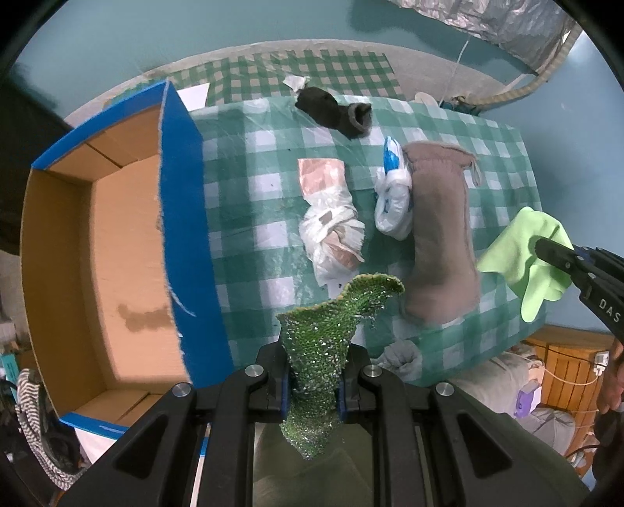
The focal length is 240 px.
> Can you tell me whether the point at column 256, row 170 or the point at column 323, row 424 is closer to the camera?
point at column 323, row 424
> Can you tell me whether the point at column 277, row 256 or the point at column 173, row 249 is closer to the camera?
point at column 173, row 249
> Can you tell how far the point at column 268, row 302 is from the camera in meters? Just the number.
0.244
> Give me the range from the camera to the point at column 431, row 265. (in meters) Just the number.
0.214
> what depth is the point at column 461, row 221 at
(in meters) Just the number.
0.220
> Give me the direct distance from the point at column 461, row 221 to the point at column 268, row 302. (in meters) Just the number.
0.226
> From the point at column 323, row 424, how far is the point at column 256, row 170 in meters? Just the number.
0.249
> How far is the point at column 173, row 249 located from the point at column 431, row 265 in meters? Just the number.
0.222
